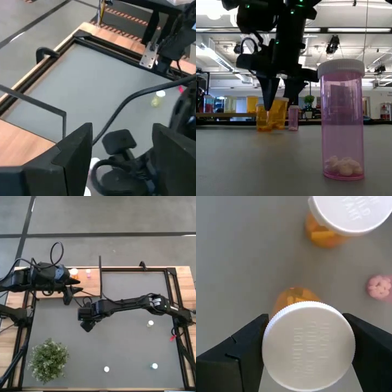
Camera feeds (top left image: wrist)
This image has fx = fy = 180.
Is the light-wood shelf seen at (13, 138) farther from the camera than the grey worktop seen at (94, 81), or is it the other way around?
The grey worktop.
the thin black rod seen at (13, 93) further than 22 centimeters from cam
Yes.
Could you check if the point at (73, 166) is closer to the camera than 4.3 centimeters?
No.
